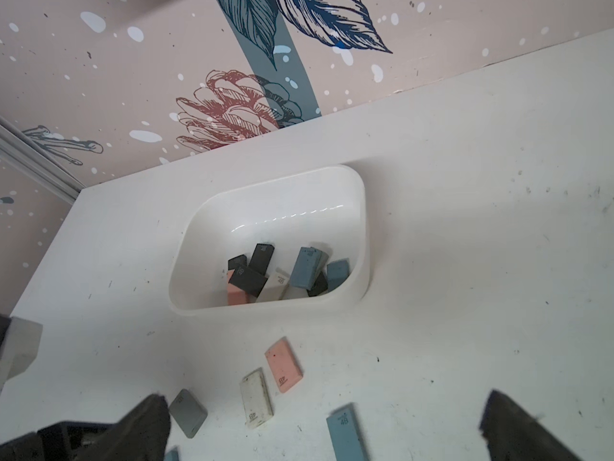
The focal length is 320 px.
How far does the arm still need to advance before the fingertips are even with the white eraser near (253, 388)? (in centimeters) 16.9 cm or so.
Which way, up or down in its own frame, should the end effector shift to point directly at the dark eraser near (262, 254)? In the gripper's frame, pointing straight at the dark eraser near (262, 254) requires the gripper to move down.
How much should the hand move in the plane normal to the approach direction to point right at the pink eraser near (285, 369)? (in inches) In the gripper frame, pointing the fingers straight at the pink eraser near (285, 369) calls for a shift of 1.7 in to the left and 7.4 in down.
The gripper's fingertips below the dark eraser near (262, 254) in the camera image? Yes.
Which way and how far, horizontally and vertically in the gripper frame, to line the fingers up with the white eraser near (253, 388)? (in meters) In the gripper frame, pointing the fingers straight at the white eraser near (253, 388) calls for a shift of 0.076 m to the left and 0.205 m down.
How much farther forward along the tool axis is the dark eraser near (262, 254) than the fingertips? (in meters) Estimated 0.303 m.
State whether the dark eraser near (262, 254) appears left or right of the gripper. I'd say left.
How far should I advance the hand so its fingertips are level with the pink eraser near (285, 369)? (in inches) Approx. 6.9 in.
